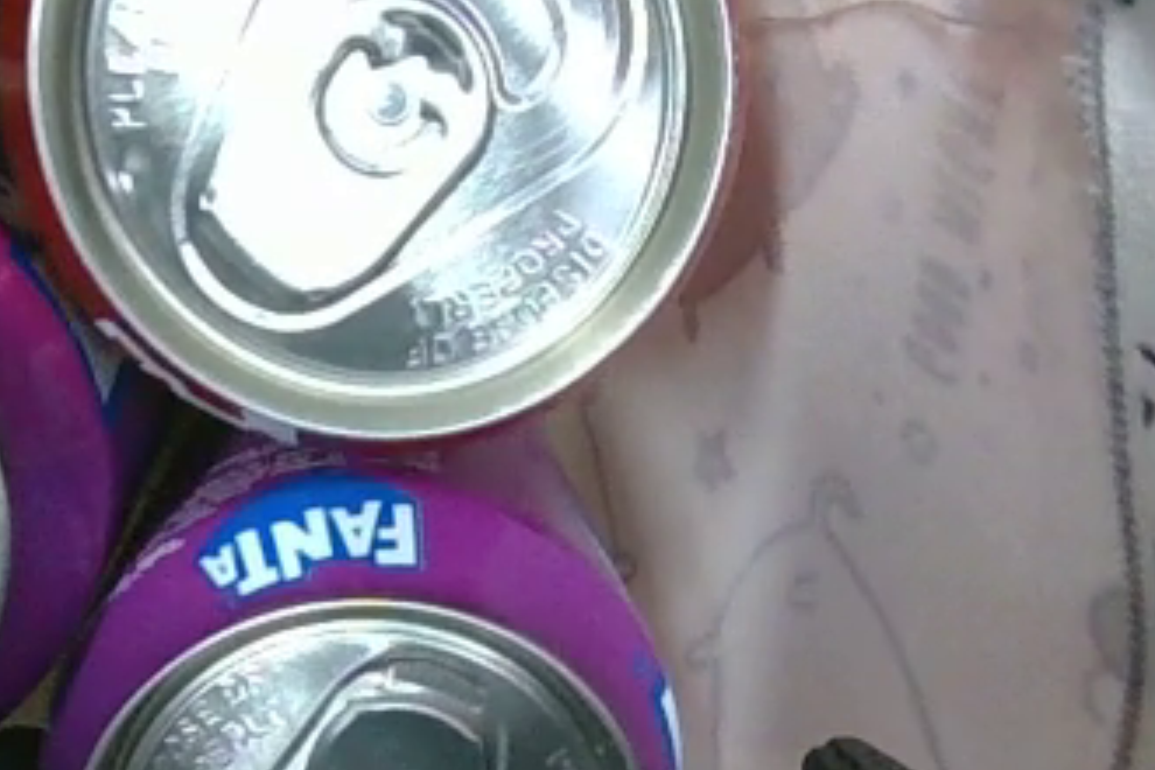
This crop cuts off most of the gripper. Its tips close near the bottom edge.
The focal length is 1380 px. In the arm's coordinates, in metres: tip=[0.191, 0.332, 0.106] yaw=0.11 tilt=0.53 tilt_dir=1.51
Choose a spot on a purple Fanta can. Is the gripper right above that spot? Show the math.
Purple Fanta can: pixel (362, 750)
Where the gripper would land: (456, 747)
Gap right in the image ≈ -0.011 m
Gap up in the image ≈ 0.013 m
Image right, in the arm's axes = (cos(yaw), sin(yaw)) = (cos(0.11), sin(0.11)) = (0.994, 0.110)
Image up, in the arm's axes = (-sin(yaw), cos(yaw)) = (-0.110, 0.994)
Move = gap right × image right + gap up × image up = -0.011 × (0.994, 0.110) + 0.013 × (-0.110, 0.994) = (-0.012, 0.012) m
Goal = tip + move = (0.191, 0.332) + (-0.012, 0.012) = (0.179, 0.344) m
Length of the move = √((-0.012)² + 0.012²) = 0.017 m
Lined up (within 0.02 m)? 0.017 < 0.02, so yes
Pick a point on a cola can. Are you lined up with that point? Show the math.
Cola can: pixel (376, 131)
Where the gripper would land: (456, 747)
Gap right in the image ≈ -0.009 m
Gap up in the image ≈ 0.064 m
Image right, in the arm's axes = (cos(yaw), sin(yaw)) = (cos(0.11), sin(0.11)) = (0.994, 0.110)
Image up, in the arm's axes = (-sin(yaw), cos(yaw)) = (-0.110, 0.994)
Move = gap right × image right + gap up × image up = -0.009 × (0.994, 0.110) + 0.064 × (-0.110, 0.994) = (-0.016, 0.063) m
Goal = tip + move = (0.191, 0.332) + (-0.016, 0.063) = (0.175, 0.395) m
Length of the move = √((-0.016)² + 0.063²) = 0.065 m
Lined up (within 0.02 m)? 0.065 ≥ 0.02, so no
